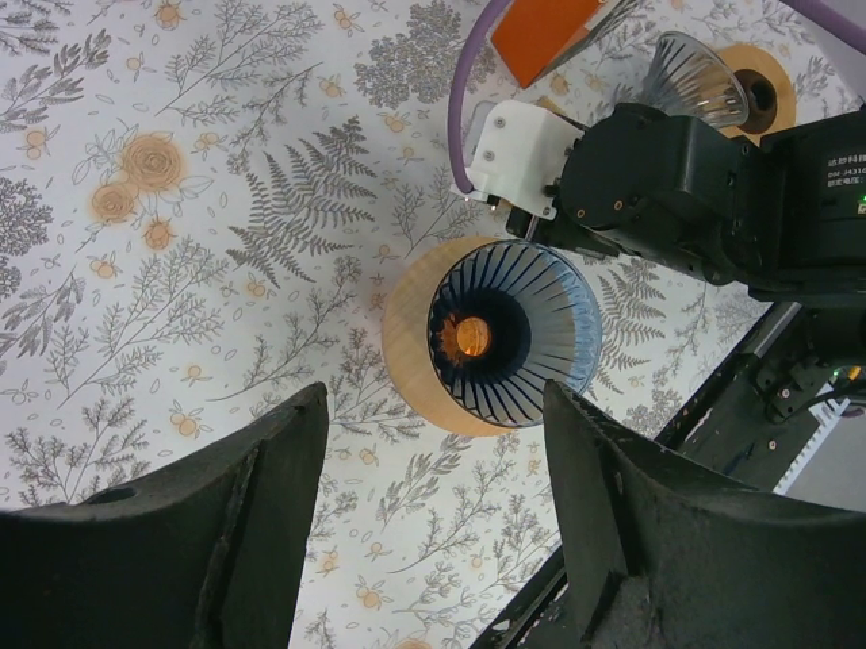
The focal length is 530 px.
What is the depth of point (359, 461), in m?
0.435
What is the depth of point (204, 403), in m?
0.405
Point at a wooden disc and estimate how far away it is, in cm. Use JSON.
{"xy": [420, 386], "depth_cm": 29.6}
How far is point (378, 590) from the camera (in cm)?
43.4
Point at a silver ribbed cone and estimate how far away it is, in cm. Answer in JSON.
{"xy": [690, 81], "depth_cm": 46.5}
